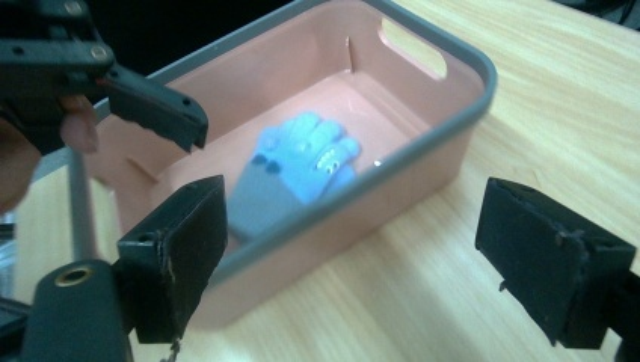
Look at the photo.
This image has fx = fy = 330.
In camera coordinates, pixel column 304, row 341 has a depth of 215 millimetres.
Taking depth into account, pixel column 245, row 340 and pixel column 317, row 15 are 274 millimetres apart.
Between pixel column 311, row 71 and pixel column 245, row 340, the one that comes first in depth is pixel column 245, row 340.
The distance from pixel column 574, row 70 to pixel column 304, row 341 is 325 millimetres.
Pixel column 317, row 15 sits 297 millimetres from the camera.
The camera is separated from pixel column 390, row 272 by 228 millimetres.
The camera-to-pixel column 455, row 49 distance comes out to 213 millimetres.
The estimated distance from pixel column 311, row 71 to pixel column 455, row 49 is 157 millimetres.
